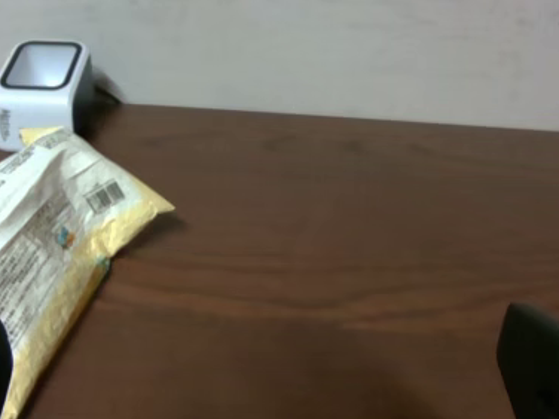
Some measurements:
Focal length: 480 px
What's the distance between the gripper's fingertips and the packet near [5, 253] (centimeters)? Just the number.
22.4
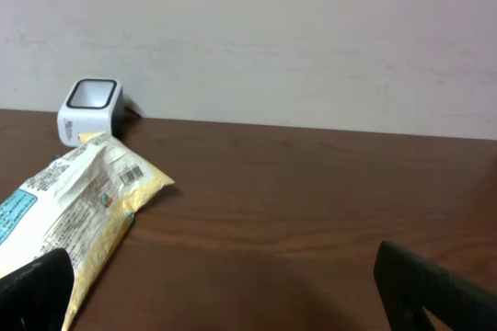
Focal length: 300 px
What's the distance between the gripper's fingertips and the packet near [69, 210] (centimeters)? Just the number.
22.4
